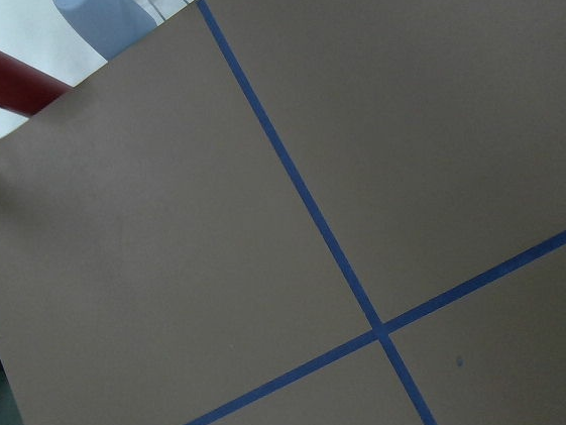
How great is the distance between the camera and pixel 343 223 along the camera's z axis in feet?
1.47

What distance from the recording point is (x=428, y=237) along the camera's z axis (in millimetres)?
424

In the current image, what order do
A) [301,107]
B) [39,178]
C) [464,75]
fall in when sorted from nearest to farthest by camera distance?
[464,75] < [301,107] < [39,178]

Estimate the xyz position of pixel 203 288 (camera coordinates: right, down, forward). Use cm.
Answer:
(-8.1, 7.7, 48.1)

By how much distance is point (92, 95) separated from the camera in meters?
0.55

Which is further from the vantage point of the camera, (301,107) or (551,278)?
(301,107)

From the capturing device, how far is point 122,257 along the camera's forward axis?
51.1 centimetres

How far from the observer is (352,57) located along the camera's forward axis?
18.21 inches

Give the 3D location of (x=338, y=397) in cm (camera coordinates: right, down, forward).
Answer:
(5.1, 17.0, 43.1)

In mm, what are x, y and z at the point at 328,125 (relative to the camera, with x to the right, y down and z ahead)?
(45, -86, 462)

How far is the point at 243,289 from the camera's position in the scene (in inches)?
18.43

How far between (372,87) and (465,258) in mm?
183

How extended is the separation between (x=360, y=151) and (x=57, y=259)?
0.36 m

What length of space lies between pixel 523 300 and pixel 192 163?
1.127ft

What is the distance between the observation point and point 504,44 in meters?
0.42

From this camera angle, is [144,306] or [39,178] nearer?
[144,306]

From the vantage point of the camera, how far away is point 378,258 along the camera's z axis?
1.426 feet

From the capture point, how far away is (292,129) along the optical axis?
473mm

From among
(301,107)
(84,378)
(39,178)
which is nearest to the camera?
(301,107)

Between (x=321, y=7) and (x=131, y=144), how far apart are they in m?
0.25

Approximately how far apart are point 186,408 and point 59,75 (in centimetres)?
43.3

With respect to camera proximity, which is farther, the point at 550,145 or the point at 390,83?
the point at 390,83

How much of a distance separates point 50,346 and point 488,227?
47.4 centimetres
